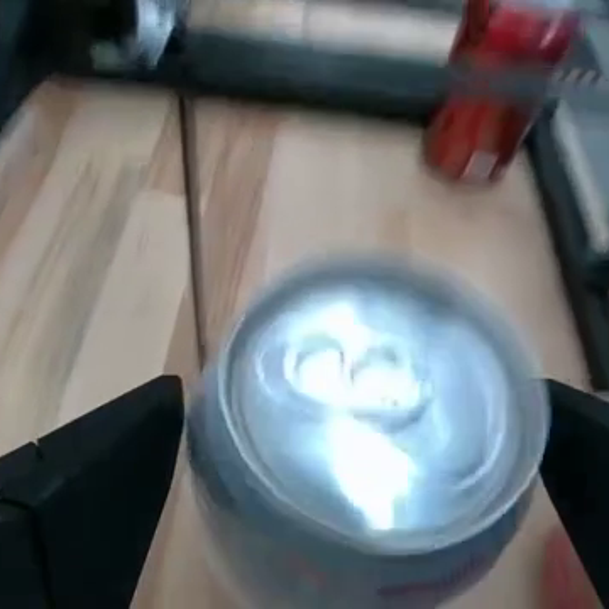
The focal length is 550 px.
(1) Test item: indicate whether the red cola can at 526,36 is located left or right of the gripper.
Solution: Right, judging by the image.
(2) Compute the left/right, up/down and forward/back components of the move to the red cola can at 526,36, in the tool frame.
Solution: Go 111 mm to the right, 90 mm up and 238 mm forward.
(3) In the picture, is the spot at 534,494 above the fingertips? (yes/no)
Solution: No.
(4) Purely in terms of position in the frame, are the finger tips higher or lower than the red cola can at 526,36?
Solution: In the frame, the finger tips appear lower than the red cola can at 526,36.
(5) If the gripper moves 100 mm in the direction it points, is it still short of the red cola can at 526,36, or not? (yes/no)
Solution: Yes.
